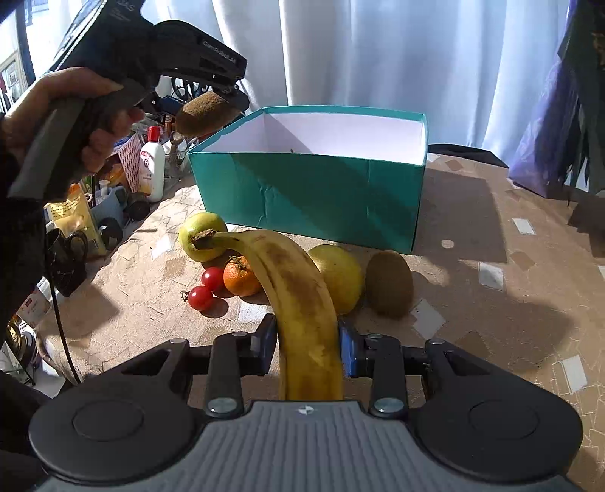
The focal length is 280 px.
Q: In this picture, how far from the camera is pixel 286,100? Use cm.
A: 59
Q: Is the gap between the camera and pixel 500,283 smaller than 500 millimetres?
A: yes
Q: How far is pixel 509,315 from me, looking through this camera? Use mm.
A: 230
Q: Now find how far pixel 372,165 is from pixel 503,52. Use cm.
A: 50
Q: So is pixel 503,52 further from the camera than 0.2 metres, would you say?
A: yes
